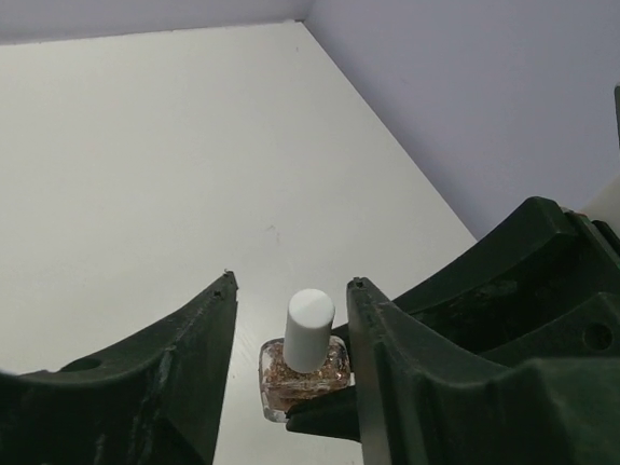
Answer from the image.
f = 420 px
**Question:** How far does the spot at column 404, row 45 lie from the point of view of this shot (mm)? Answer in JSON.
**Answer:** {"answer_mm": 757}

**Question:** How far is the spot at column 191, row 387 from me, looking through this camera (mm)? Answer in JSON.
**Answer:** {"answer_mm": 92}

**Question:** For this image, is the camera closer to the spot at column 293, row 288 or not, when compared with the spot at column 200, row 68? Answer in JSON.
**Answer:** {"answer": true}

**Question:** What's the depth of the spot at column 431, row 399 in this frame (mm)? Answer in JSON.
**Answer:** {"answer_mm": 55}

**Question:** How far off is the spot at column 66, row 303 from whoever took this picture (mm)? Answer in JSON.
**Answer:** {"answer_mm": 427}

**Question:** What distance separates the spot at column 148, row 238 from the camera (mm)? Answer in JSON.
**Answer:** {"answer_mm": 498}

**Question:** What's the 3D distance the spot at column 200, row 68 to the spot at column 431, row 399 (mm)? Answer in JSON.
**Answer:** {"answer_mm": 710}

